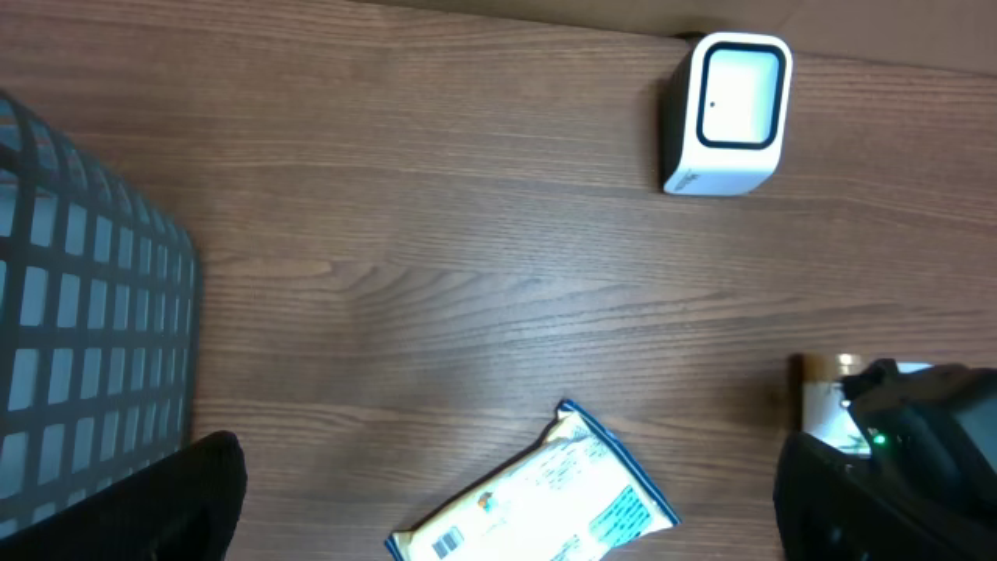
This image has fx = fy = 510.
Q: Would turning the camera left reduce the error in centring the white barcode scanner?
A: no
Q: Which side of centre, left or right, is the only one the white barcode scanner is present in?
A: right
